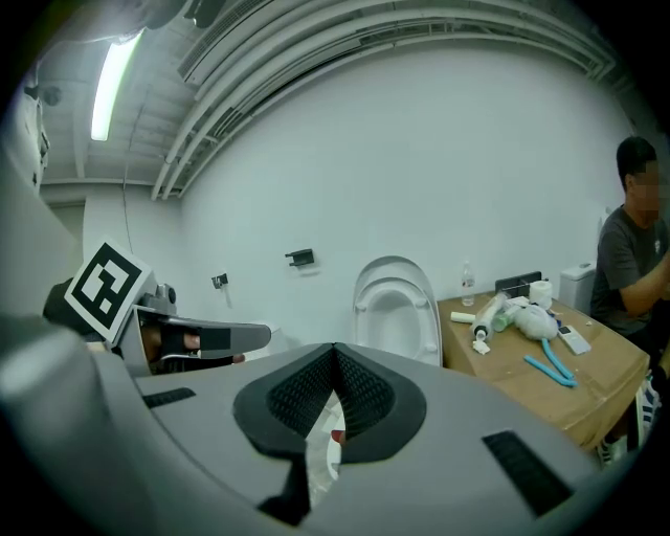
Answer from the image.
1. Can you tell how far point [281, 168] is from the camera in cm?
around 105.7 centimeters
2. Determine the distance from point [281, 168] to point [207, 227]. Measure in cm.
around 120.3 centimeters
3. Camera-to-point [458, 170] range in cm?
around 65.5 centimeters
4. Could you estimate how much farther point [192, 247] is from the camera than point [337, 154] in cm?
around 84.1 centimeters
5. How far is point [386, 356] to point [192, 247] in cm?
around 262.9 centimeters
6. Quick check: how far is point [458, 170] from point [331, 248] in cm?
around 88.5 centimeters
7. Point [386, 356] is how far from the camera in cm?
around 8.5 centimeters
